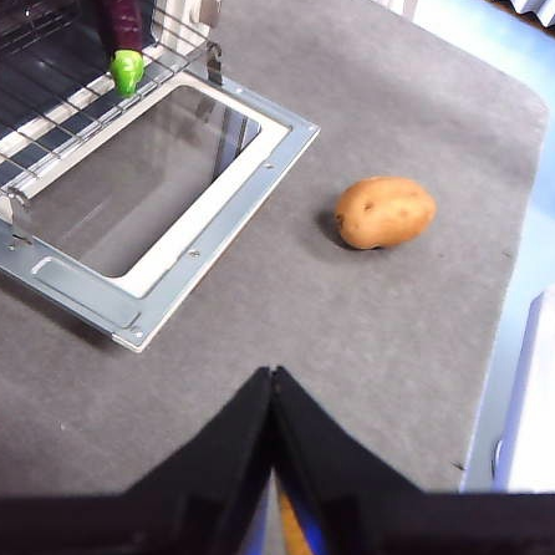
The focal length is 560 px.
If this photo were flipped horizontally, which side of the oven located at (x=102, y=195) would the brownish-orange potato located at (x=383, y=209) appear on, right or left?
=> left
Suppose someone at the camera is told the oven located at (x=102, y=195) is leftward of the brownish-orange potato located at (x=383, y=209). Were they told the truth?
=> yes
